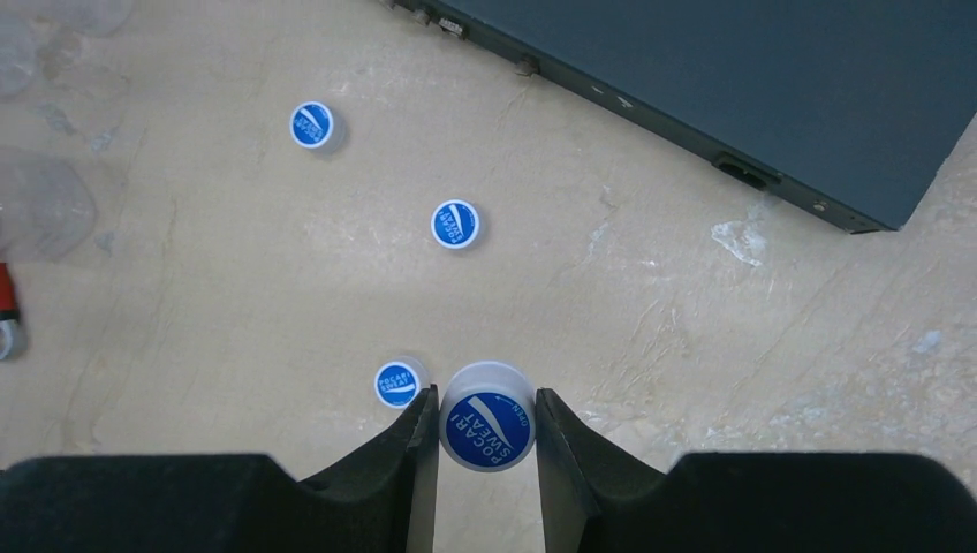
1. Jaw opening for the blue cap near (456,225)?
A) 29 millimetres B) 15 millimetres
A) 29 millimetres
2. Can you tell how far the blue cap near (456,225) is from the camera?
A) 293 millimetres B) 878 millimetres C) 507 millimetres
A) 293 millimetres
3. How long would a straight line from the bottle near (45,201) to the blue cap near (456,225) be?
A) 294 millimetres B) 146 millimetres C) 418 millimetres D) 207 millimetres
A) 294 millimetres
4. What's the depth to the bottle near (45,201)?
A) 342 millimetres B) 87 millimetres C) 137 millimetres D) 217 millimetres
A) 342 millimetres
